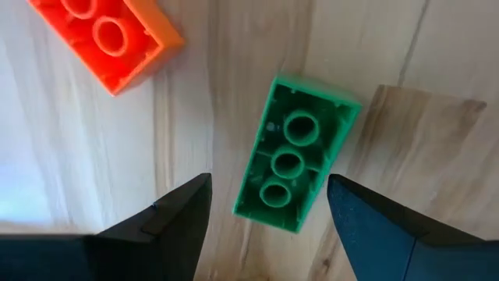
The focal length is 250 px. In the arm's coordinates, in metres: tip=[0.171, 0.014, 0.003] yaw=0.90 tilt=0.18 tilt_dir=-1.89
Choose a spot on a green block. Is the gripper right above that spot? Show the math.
Green block: at (295, 165)
Going straight down, the gripper lands at: (274, 186)
Error right in the picture ≈ 0.008 m
Error up in the picture ≈ 0.010 m
Picture right, in the arm's axes = (cos(yaw), sin(yaw)) = (cos(0.90), sin(0.90)) = (0.622, 0.783)
Picture up, in the arm's axes = (-sin(yaw), cos(yaw)) = (-0.783, 0.622)
Move = error right × picture right + error up × picture up = 0.008 × (0.622, 0.783) + 0.010 × (-0.783, 0.622) = (-0.003, 0.012) m
Target = tip + move = (0.171, 0.014) + (-0.003, 0.012) = (0.168, 0.026) m
Length of the move = √((-0.003)² + 0.012²) = 0.012 m
Lined up (within 0.02 m)? 0.012 < 0.02, so yes
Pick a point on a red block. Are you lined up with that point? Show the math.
Red block: at (105, 35)
Going straight down, the gripper lands at: (274, 186)
Error right in the picture ≈ -0.065 m
Error up in the picture ≈ 0.061 m
Picture right, in the arm's axes = (cos(yaw), sin(yaw)) = (cos(0.90), sin(0.90)) = (0.622, 0.783)
Picture up, in the arm's axes = (-sin(yaw), cos(yaw)) = (-0.783, 0.622)
Move = error right × picture right + error up × picture up = -0.065 × (0.622, 0.783) + 0.061 × (-0.783, 0.622) = (-0.088, -0.013) m
Target = tip + move = (0.171, 0.014) + (-0.088, -0.013) = (0.083, 0.001) m
Length of the move = √((-0.088)² + (-0.013)²) = 0.089 m
Lined up (within 0.02 m)? 0.089 ≥ 0.02, so no
